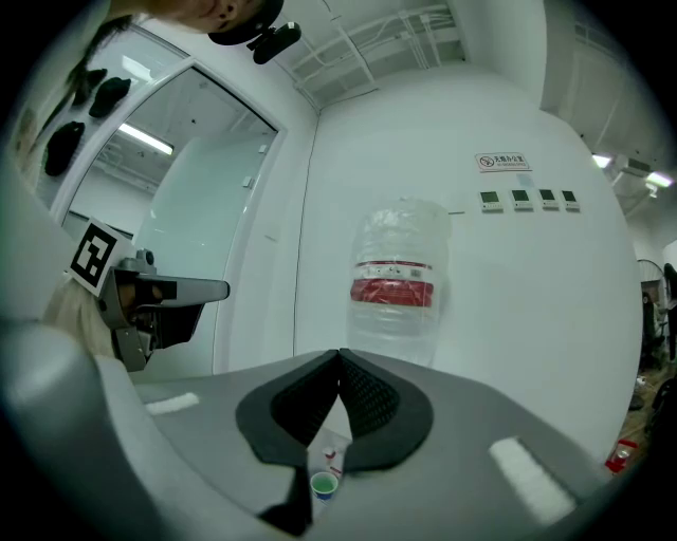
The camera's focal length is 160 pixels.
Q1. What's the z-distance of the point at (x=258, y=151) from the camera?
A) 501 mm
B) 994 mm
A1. B

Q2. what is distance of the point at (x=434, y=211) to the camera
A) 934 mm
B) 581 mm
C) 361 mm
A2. C

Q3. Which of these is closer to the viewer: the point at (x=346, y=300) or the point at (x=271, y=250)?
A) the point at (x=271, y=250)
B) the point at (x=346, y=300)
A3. B

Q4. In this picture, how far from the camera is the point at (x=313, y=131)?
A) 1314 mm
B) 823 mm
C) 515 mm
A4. A

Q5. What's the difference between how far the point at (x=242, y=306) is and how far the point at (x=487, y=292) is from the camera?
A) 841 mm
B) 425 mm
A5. B

